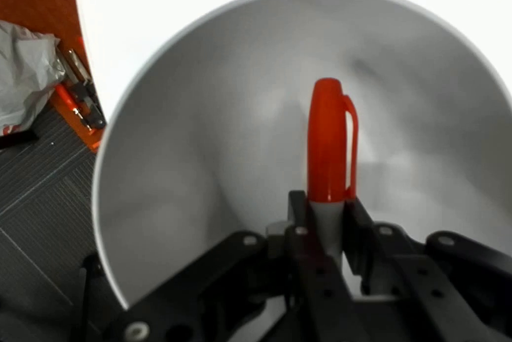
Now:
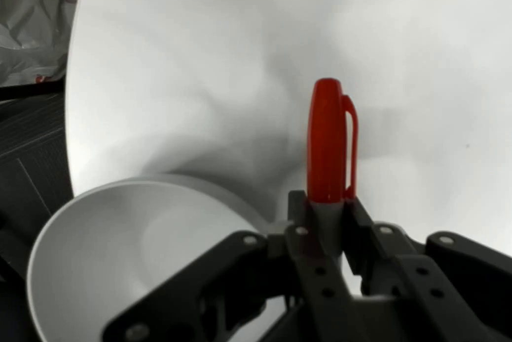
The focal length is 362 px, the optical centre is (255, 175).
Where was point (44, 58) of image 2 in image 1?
[8, 103]
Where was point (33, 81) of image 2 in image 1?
[0, 133]
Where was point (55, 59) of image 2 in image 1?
[21, 101]
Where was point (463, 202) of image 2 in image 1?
out of view
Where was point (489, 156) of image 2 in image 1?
out of view
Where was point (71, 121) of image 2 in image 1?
[96, 29]
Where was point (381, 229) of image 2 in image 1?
on the gripper
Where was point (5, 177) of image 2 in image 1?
out of view
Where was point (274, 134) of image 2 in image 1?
out of view
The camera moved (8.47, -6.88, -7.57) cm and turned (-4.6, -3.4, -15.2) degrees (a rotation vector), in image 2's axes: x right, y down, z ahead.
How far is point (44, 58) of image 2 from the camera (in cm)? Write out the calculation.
In image 1: (8, 103)
Lens distortion: small
Corrected for the turn = (8, 103) rotated by (4.6, 3.4, 15.2) degrees = (63, 16)
Parallax in y = 16 − 58 = -42 px
Pixels from centre = 16 − 175 = -159 px
Depth = (focal length × move down − pixels from centre × move ahead) / parallax = (362 × (-6.88) − (-159) × (-7.57)) / (-42) = (-2490.56 − 1203.63) / (-42) = -3694.19 / (-42) = 88.0 cm
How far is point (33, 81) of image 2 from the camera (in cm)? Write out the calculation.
In image 1: (0, 133)
Lens distortion: small
Corrected for the turn = (0, 133) rotated by (4.6, 3.4, 15.2) degrees = (49, 44)
Parallax in y = 44 − 81 = -37 px
Pixels from centre = 44 − 175 = -131 px
Depth = (focal length × move down − pixels from centre × move ahead) / parallax = (362 × (-6.88) − (-131) × (-7.57)) / (-37) = (-2490.56 − 991.67) / (-37) = -3482.23 / (-37) = 94.1 cm
